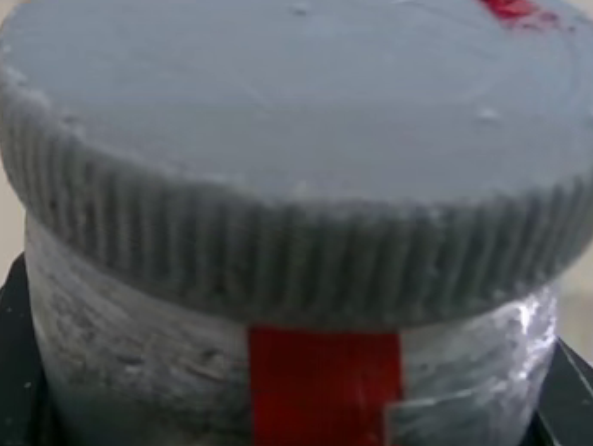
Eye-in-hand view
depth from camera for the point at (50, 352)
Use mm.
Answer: 60 mm
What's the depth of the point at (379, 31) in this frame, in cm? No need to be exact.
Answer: 6 cm
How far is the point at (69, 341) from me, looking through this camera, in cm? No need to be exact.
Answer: 6 cm
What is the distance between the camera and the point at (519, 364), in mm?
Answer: 61 mm
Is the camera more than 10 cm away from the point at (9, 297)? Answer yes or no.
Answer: No
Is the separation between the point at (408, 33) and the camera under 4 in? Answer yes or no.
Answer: Yes
